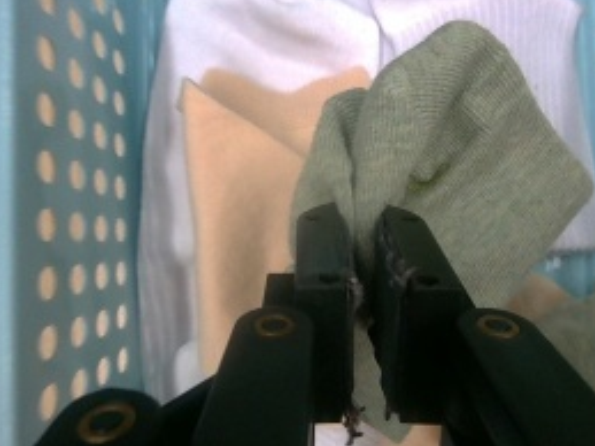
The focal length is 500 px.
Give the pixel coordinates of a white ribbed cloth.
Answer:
(520, 44)

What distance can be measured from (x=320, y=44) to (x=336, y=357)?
0.141 m

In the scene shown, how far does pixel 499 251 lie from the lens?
0.122 metres

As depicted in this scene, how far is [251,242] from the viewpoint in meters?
0.166

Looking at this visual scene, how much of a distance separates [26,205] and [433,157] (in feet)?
0.326

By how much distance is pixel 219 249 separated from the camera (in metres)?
0.161

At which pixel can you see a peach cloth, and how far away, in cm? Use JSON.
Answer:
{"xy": [240, 205], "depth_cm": 16.3}

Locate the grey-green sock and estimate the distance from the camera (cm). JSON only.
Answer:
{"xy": [465, 157], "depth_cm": 11.8}

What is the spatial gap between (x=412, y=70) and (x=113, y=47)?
0.121m

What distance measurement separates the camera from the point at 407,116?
98 millimetres

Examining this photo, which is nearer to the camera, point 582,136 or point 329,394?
point 329,394

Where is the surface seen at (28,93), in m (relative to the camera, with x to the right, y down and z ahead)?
(-0.067, -0.032, 0.125)

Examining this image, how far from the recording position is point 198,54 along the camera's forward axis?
0.611ft

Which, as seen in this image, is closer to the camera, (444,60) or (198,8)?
(444,60)

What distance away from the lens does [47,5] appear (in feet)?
0.443

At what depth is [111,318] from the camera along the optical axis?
0.543 ft

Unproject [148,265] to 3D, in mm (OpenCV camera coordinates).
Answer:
(-55, 16, 184)

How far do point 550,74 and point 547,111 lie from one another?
0.047 ft

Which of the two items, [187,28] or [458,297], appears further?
[187,28]

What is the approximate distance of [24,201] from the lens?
0.122m
